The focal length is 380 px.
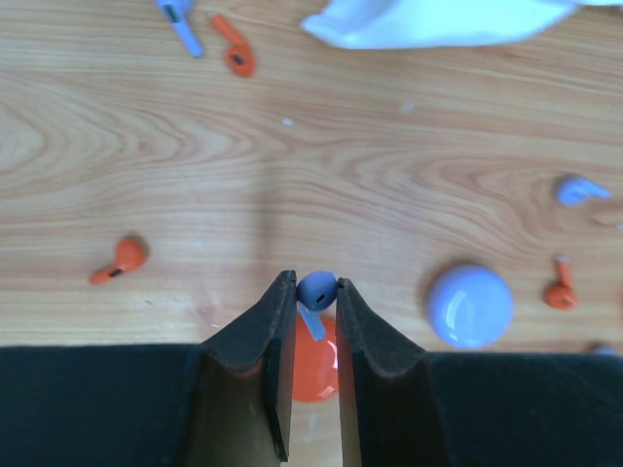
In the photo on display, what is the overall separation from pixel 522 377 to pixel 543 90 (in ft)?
0.76

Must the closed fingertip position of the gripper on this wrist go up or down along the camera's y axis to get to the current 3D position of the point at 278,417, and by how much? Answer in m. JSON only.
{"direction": "down", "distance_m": 0.020}

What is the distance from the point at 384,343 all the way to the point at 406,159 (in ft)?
0.48

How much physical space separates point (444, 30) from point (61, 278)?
0.747 feet

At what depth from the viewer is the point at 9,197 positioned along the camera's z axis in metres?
0.19

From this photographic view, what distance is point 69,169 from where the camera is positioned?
18.7cm

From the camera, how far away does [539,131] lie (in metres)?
0.22

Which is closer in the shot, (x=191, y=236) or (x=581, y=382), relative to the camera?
(x=581, y=382)

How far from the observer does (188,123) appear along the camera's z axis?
0.19m

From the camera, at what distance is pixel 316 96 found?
0.643ft

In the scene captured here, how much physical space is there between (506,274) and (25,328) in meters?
0.28

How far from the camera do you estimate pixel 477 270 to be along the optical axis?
215 millimetres

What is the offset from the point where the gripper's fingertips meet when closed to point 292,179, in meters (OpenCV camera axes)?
(-0.013, -0.049, 0.054)

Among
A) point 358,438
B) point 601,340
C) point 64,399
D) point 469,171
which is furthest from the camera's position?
point 601,340

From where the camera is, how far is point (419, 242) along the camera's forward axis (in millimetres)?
222

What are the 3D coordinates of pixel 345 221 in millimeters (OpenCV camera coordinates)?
(15, -9, 213)

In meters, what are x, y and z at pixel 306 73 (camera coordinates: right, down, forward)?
(-0.006, -0.083, 0.193)

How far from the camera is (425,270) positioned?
22.6 centimetres

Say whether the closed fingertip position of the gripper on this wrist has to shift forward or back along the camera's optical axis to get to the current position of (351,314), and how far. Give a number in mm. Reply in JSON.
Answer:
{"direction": "back", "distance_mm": 48}

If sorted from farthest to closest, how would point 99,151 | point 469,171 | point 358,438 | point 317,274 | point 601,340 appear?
1. point 601,340
2. point 469,171
3. point 99,151
4. point 317,274
5. point 358,438

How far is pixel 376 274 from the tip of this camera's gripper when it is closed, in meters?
0.08

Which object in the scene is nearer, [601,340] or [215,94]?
[215,94]

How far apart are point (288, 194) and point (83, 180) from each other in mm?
104

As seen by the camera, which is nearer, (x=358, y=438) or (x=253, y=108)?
(x=358, y=438)

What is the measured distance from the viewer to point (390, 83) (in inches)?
7.86

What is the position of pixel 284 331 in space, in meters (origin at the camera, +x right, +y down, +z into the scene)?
(-0.008, 0.023, 0.092)

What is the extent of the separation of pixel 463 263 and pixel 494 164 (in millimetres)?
60
